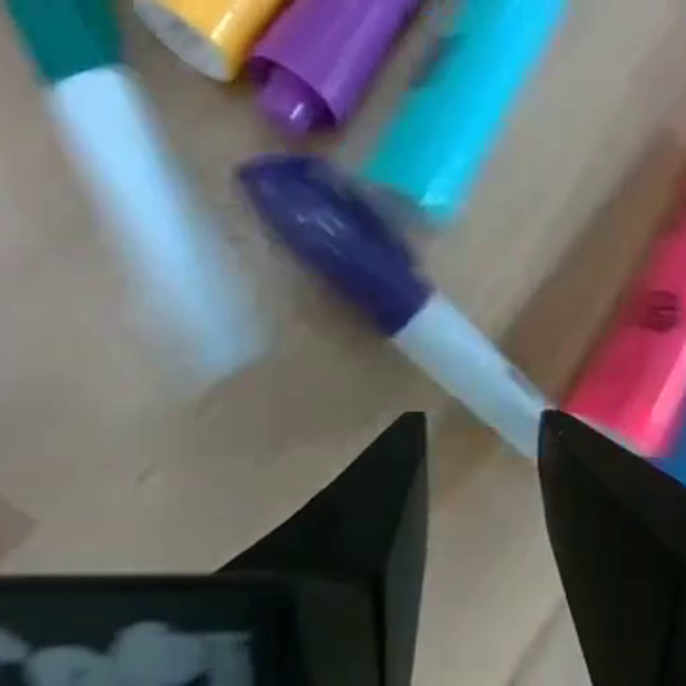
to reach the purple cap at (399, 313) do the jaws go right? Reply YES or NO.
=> NO
